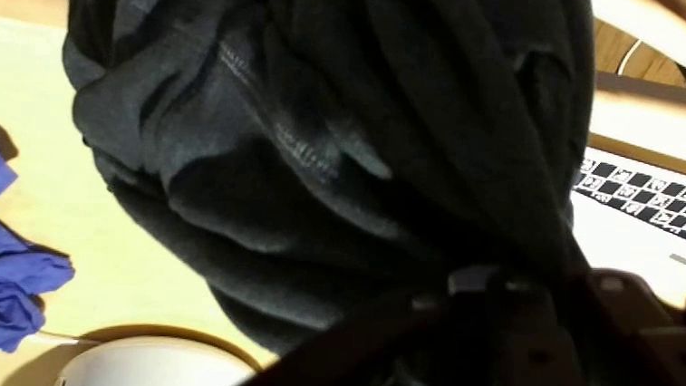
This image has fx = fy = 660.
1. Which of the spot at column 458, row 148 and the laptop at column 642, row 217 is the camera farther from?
the laptop at column 642, row 217
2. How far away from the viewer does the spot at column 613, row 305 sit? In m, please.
approx. 0.116 m
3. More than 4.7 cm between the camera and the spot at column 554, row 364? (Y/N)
Y
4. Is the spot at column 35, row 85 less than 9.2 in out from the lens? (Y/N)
N
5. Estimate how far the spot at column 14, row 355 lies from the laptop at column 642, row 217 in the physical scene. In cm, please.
approx. 79.2 cm
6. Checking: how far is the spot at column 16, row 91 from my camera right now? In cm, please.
approx. 58.7 cm
